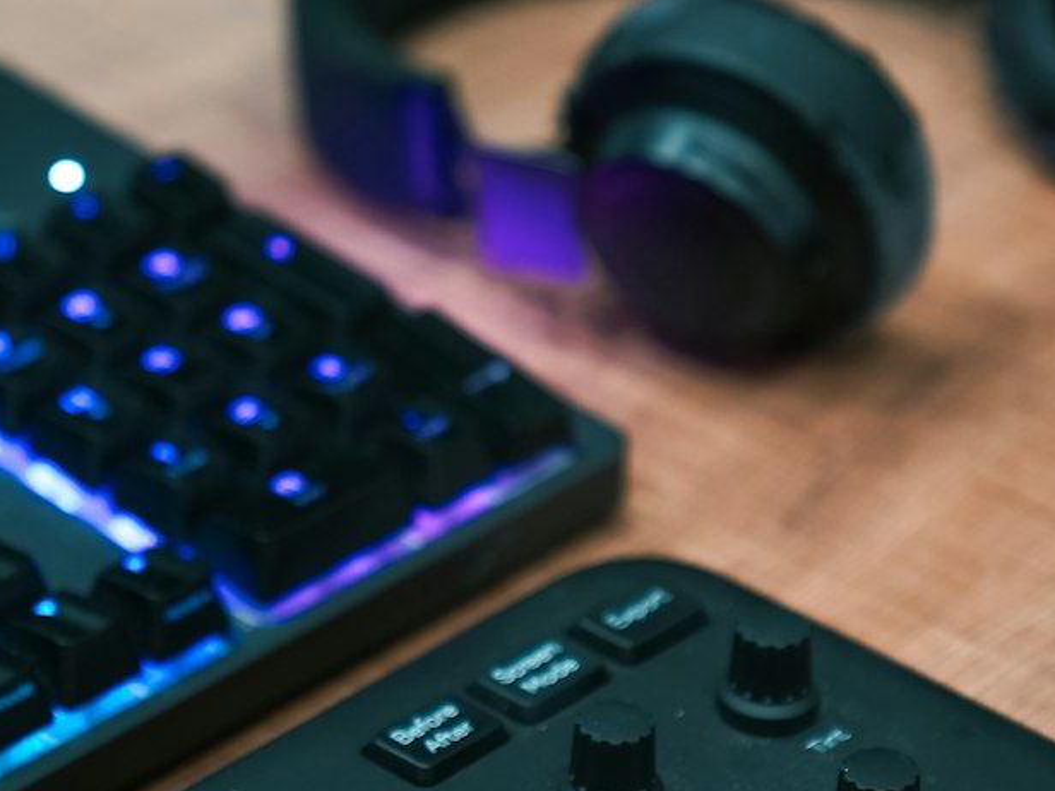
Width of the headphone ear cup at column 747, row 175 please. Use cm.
The width across the headphone ear cup at column 747, row 175 works out to 5.9 cm.
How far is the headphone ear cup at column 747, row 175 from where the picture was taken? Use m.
The camera is separated from the headphone ear cup at column 747, row 175 by 0.784 m.
